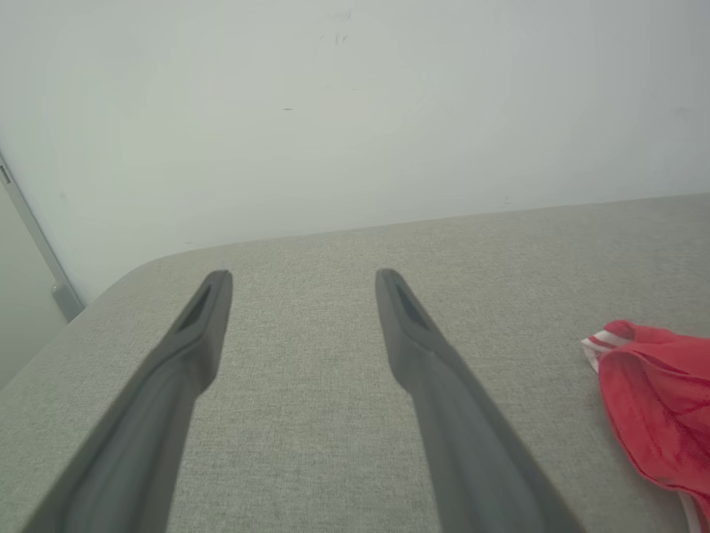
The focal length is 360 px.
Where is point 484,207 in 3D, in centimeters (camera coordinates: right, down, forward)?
(24.4, -11.2, 71.0)

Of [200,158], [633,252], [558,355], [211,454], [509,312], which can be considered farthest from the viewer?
[200,158]

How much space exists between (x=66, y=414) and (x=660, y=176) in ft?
3.051

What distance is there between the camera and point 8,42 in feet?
1.832

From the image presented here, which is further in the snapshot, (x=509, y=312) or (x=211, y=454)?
(x=509, y=312)

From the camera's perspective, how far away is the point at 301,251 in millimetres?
478

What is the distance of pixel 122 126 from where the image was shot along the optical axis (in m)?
0.639

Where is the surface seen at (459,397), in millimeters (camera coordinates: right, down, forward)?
(19, 24, 69)

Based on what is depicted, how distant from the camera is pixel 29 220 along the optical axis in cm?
72.6

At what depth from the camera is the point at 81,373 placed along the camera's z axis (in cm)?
32.1

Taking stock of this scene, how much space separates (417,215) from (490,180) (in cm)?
14.4

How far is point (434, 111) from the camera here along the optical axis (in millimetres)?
625

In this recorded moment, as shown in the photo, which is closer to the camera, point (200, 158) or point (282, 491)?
point (282, 491)

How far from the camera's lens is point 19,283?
2.292 feet

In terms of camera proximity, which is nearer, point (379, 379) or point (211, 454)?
point (211, 454)

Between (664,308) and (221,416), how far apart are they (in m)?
0.348

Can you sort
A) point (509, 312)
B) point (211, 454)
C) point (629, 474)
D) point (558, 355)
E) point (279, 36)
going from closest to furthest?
point (629, 474) → point (211, 454) → point (558, 355) → point (509, 312) → point (279, 36)

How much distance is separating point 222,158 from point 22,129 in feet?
1.388

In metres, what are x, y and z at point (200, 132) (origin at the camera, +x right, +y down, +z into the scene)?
(-0.288, -0.253, 0.645)

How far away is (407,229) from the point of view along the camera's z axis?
1.615 ft

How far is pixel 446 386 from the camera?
0.071 m

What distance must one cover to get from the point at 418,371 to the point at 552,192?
2.385 ft

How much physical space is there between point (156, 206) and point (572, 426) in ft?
2.539
